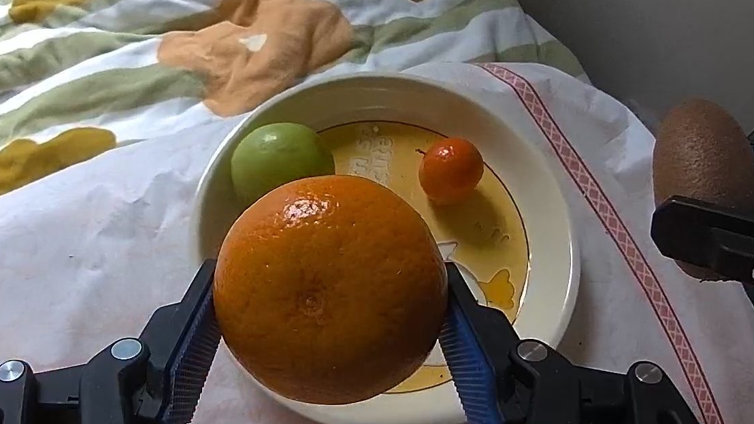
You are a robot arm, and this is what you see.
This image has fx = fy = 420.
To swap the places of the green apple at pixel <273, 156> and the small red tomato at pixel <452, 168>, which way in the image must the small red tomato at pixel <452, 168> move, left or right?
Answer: left
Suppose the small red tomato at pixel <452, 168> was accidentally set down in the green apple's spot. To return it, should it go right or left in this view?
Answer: right
